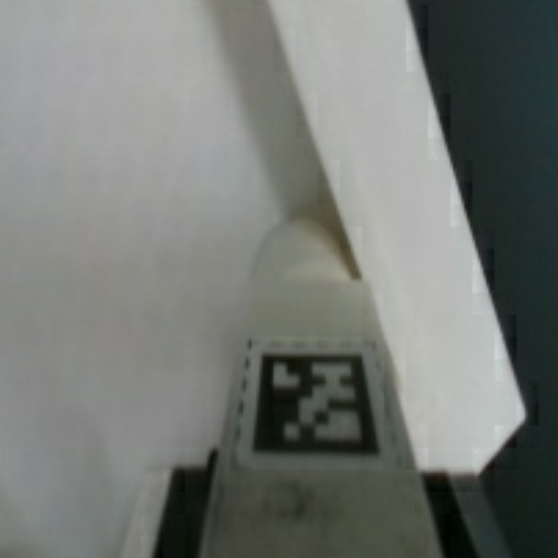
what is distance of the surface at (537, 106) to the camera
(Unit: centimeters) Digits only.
13.7
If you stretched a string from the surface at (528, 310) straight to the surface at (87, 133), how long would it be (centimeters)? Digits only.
14.7
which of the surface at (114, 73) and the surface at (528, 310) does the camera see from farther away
surface at (528, 310)
